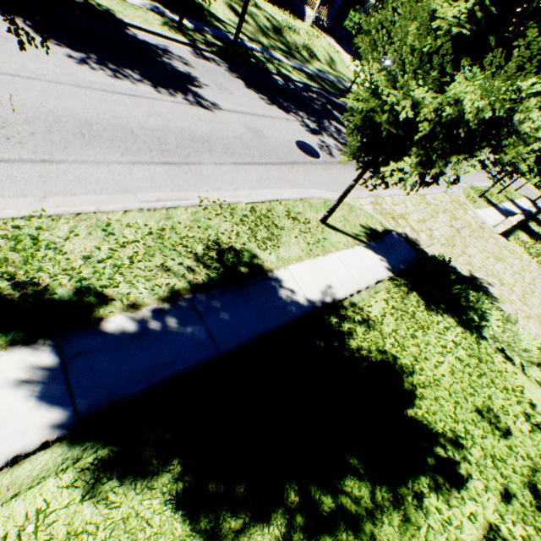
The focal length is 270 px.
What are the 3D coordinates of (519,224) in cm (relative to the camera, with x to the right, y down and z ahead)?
(1812, -335, 1969)

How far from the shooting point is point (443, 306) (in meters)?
7.79

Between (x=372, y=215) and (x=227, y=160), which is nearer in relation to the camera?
(x=227, y=160)

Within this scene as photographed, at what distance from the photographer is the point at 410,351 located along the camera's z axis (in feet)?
19.1

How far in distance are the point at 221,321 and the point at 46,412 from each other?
7.48 ft

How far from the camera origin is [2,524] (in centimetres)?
235

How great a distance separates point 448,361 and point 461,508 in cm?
286

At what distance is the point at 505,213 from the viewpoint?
19203 millimetres

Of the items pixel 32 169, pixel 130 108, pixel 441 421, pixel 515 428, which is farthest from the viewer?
pixel 130 108

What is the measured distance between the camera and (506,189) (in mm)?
25953

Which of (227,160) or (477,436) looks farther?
(227,160)

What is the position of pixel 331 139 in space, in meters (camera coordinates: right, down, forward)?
(2.76, -5.88, 12.17)

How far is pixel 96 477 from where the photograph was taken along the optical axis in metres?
2.72

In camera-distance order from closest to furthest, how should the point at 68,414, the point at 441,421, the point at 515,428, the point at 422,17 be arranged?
the point at 68,414 → the point at 422,17 → the point at 441,421 → the point at 515,428

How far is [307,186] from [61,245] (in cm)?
668

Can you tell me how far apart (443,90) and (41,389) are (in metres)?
7.19

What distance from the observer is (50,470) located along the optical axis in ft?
8.66

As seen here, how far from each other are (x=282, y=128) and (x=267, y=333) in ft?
28.6

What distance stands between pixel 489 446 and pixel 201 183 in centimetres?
782

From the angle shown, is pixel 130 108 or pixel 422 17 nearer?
pixel 422 17

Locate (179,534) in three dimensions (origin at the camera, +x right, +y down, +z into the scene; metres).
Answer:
(-0.90, 2.63, 2.69)

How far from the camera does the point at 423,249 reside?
31.5ft

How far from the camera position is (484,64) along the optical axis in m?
3.85
